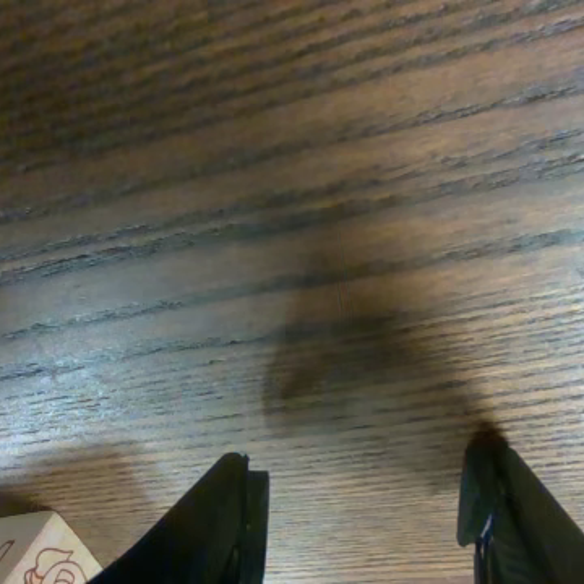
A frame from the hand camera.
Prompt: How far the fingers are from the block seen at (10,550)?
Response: The gap from the gripper tips to the block seen at (10,550) is around 7.7 cm.

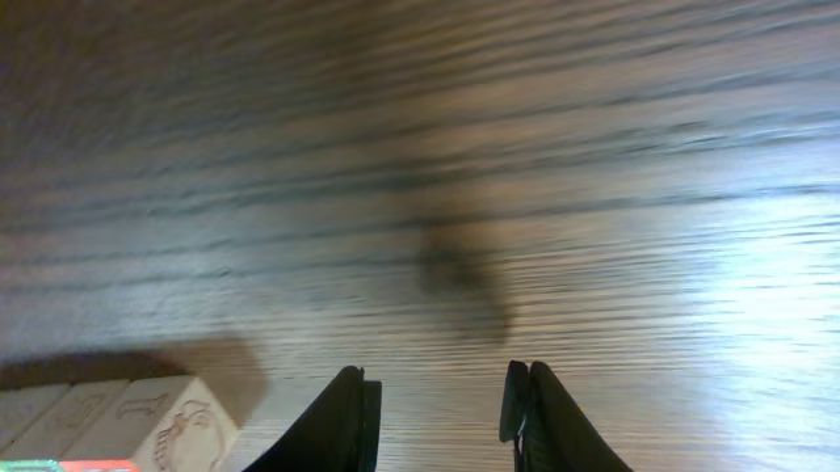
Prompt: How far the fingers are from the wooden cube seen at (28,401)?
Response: The gap from the gripper tips to the wooden cube seen at (28,401) is around 16.2 cm.

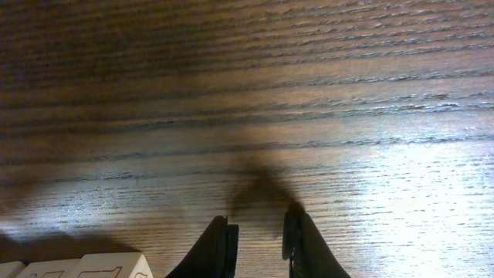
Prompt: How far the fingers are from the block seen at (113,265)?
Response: The gap from the gripper tips to the block seen at (113,265) is around 6.1 cm.

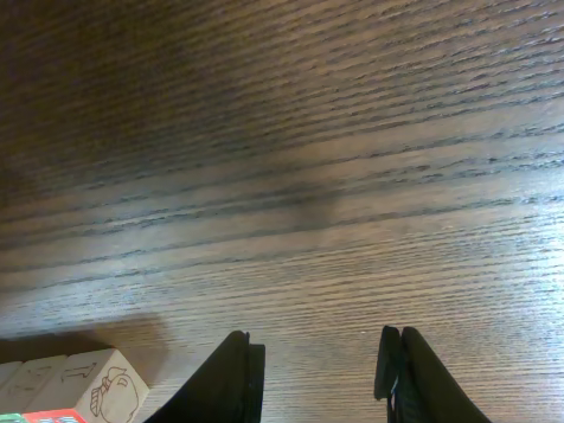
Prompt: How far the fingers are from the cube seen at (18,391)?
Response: The gap from the gripper tips to the cube seen at (18,391) is around 15.2 cm.

